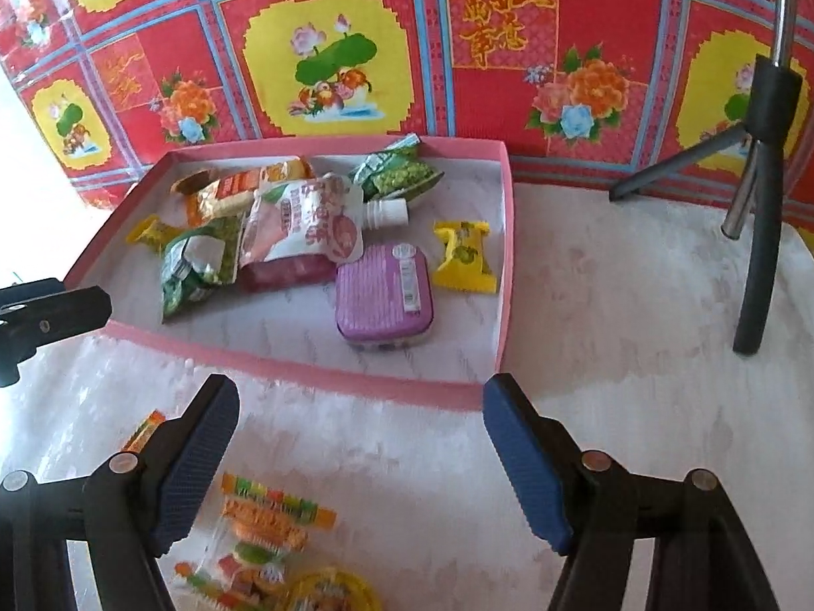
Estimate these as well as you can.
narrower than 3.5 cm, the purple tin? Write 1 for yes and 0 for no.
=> 0
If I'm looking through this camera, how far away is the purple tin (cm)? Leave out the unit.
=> 19.8
